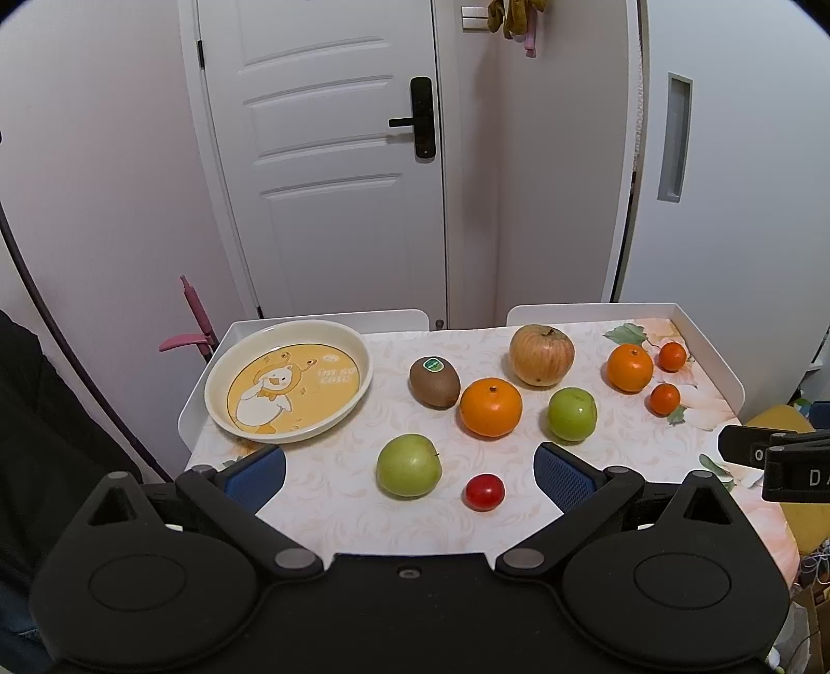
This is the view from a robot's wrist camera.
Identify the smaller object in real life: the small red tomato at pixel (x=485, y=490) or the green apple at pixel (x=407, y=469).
The small red tomato

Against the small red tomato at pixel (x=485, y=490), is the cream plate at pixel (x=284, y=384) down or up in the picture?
Up

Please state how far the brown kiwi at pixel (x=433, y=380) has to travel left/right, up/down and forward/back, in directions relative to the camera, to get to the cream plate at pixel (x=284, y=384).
Left by 0.17m / down by 0.01m / forward by 0.04m

